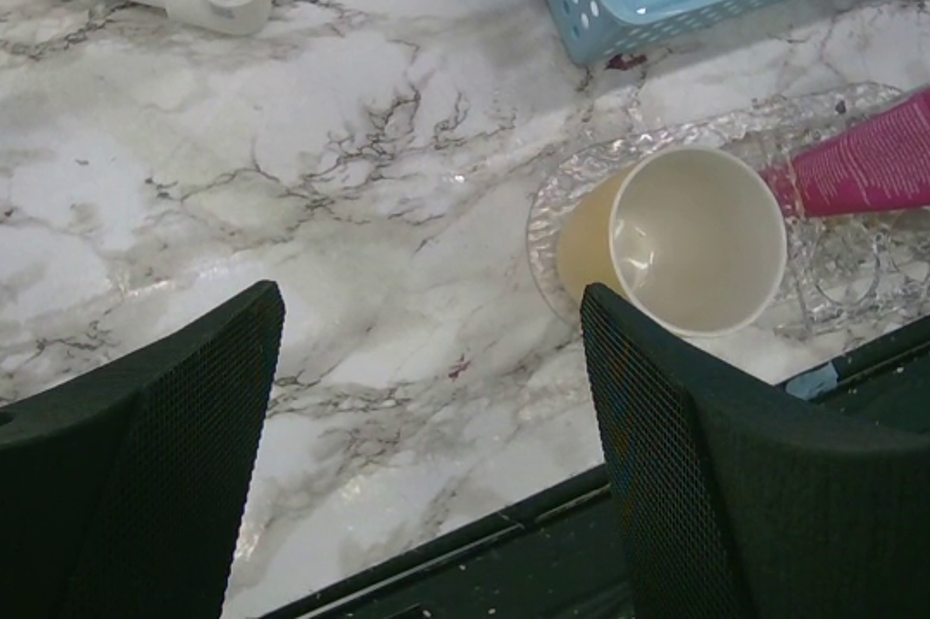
Question: Does the right side of the frame lie nearer to the pink tube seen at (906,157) than the left side does?
Answer: Yes.

Question: Which way should the camera pan to push the pink tube further from the centre of the view, right or left?
Answer: Left.

